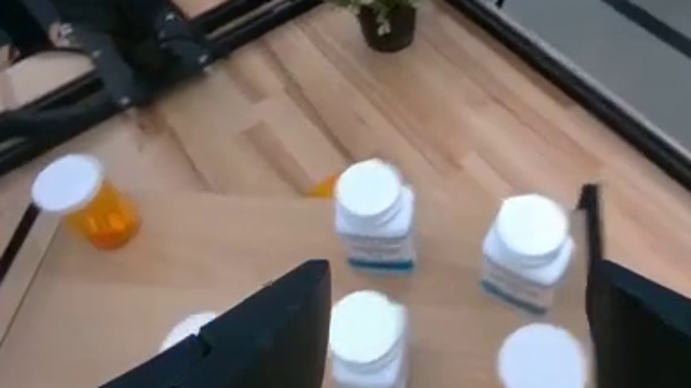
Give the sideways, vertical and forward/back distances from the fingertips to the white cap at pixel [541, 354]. Right by 2.2 inches, down by 5.3 inches, forward by 6.1 inches
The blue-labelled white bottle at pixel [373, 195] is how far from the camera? 13.6 inches
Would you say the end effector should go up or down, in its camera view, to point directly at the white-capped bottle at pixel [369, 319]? Down
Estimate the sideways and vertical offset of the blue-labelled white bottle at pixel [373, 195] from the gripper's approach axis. Left by 1.3 inches, down by 2.9 inches
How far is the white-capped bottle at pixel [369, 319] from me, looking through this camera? 11.8 inches
